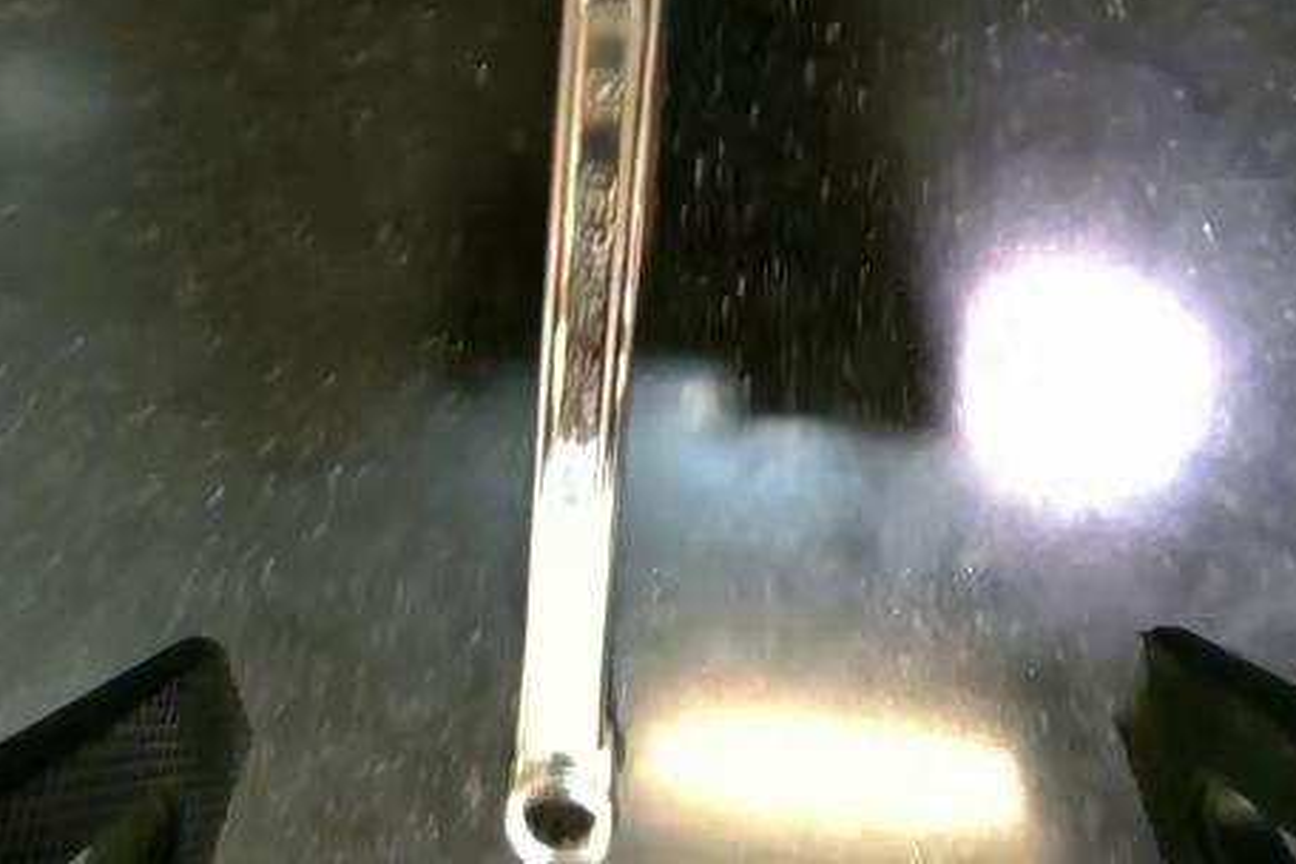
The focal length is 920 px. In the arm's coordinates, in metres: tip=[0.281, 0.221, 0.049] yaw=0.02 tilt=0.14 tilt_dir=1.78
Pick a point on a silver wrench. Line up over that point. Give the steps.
Silver wrench: pixel (581, 410)
Where the gripper would land: (680, 481)
Offset right in the picture ≈ -0.016 m
Offset up in the picture ≈ 0.010 m
Picture right, in the arm's axes = (cos(yaw), sin(yaw)) = (cos(0.02), sin(0.02)) = (1.000, 0.020)
Picture up, in the arm's axes = (-sin(yaw), cos(yaw)) = (-0.020, 1.000)
Move = offset right × picture right + offset up × picture up = -0.016 × (1.000, 0.020) + 0.010 × (-0.020, 1.000) = (-0.016, 0.010) m
Target = tip + move = (0.281, 0.221) + (-0.016, 0.010) = (0.265, 0.231) m
Distance to move = √((-0.016)² + 0.010²) = 0.019 m
Lined up before the move (within 0.02 m)? 0.019 < 0.02, so yes
